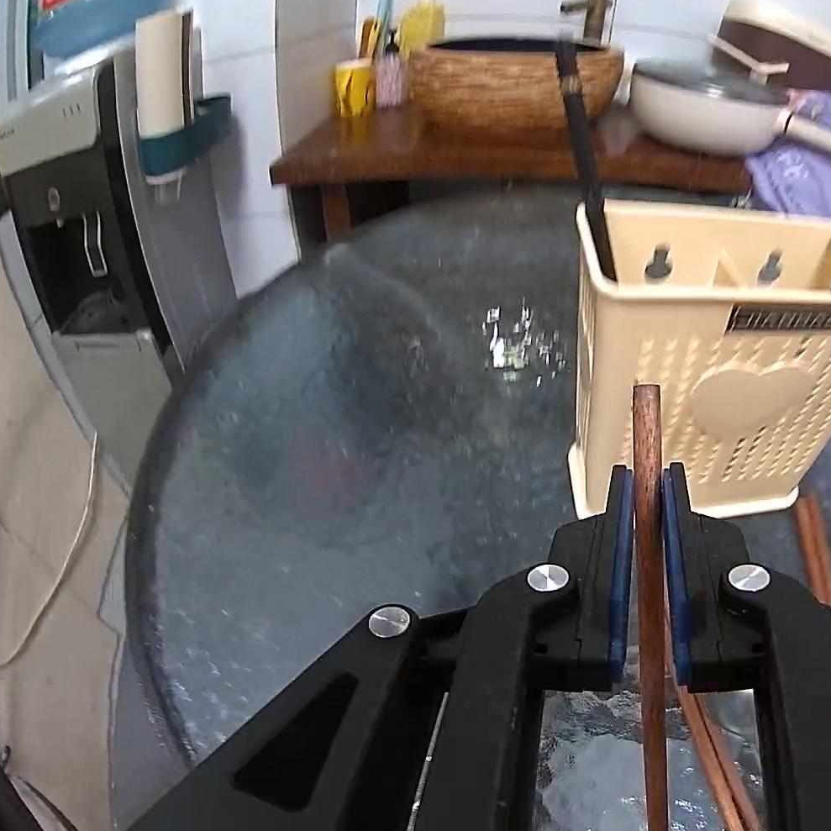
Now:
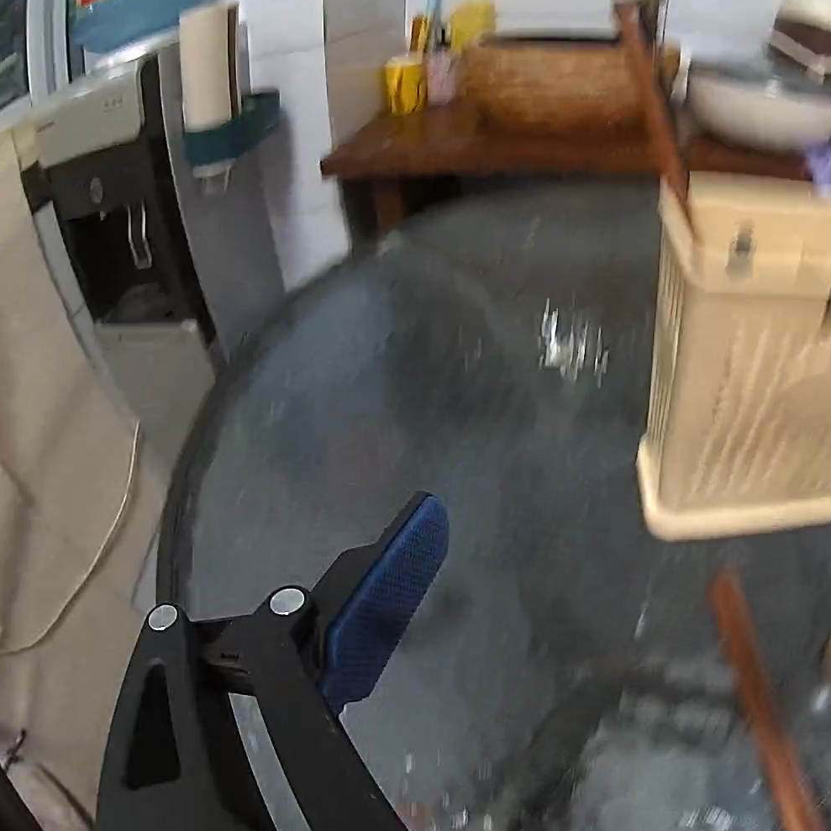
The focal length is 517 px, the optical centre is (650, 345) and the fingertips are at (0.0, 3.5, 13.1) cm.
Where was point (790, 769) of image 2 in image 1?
[718, 755]
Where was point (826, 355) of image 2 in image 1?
[735, 359]
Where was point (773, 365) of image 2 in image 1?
[684, 368]
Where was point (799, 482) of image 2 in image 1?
[721, 478]
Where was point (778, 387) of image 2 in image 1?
[691, 389]
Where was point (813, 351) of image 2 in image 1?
[723, 356]
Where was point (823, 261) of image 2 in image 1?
[741, 269]
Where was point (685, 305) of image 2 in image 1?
[597, 314]
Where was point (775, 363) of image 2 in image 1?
[687, 366]
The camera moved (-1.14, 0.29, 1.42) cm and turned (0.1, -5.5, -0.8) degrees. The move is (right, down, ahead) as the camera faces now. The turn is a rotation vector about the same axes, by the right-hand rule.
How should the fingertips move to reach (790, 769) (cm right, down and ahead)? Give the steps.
In image 1: (718, 755)
Lens distortion: too large to triangulate
Estimated depth ≈ 15.5 cm
Right of the camera ≈ 5.8 cm
Down from the camera ≈ 17.7 cm
From the fingertips = (right, down, depth) − fingertips = (5.8, 17.7, 15.5) − (0.0, 3.5, 13.1) = (5.8, 14.2, 2.4) cm
Would closing now pinch that exact spot? no
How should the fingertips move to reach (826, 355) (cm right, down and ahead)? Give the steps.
In image 1: (735, 359)
Lens distortion: too large to triangulate
Estimated depth ≈ 18.2 cm
Right of the camera ≈ 6.5 cm
Down from the camera ≈ 0.4 cm
From the fingertips = (right, down, depth) − fingertips = (6.5, 0.4, 18.2) − (0.0, 3.5, 13.1) = (6.5, -3.1, 5.1) cm
Would closing now pinch that exact spot? no
